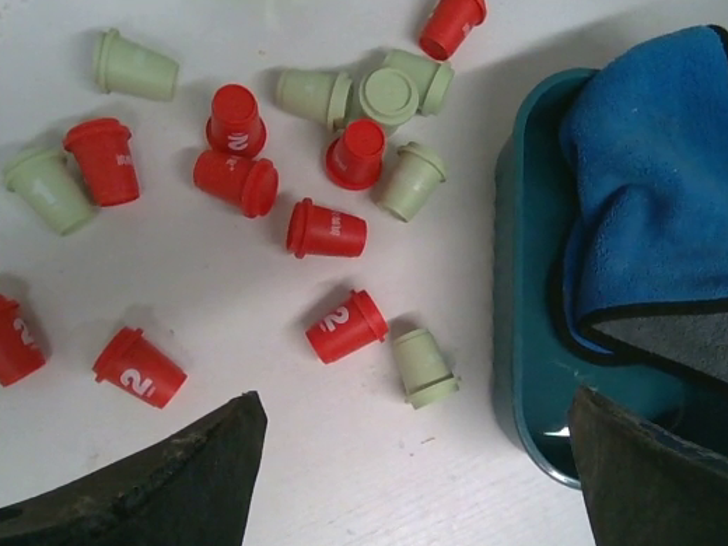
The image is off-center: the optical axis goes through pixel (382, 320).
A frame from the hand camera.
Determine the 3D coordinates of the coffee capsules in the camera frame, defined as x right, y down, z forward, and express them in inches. (-1.2, -2.1, 12.7)
